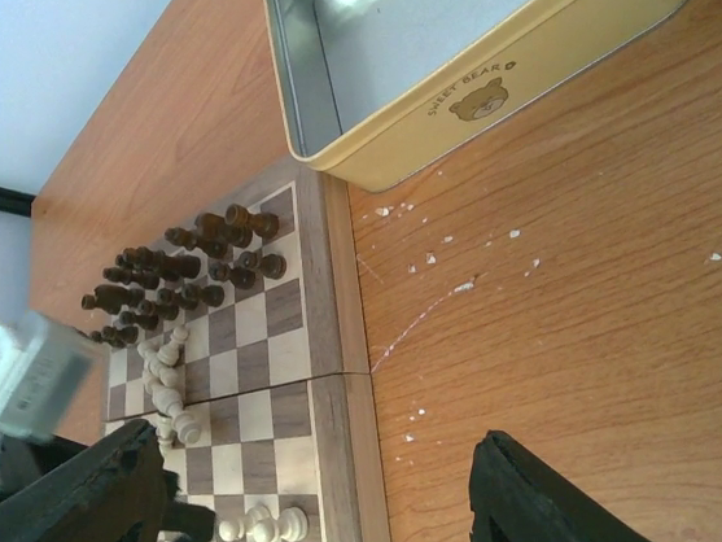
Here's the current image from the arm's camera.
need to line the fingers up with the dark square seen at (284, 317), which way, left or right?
left
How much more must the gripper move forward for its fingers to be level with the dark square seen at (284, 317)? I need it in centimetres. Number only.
18.3
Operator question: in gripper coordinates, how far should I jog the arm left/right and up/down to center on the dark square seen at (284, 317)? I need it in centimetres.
left by 2.2; down by 8.6
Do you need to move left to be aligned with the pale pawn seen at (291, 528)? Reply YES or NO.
YES.
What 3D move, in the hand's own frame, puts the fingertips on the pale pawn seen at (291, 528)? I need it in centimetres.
left by 1.5; down by 15.8; forward by 9.7
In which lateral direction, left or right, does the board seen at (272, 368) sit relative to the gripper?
left
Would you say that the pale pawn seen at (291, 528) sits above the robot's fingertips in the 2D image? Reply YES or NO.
NO.
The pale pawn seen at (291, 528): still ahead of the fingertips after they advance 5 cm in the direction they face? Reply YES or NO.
YES.
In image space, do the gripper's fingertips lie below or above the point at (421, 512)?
Above.
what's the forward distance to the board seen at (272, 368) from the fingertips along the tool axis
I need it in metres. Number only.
0.168
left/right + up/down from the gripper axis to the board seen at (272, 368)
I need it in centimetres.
left by 2.8; down by 11.3
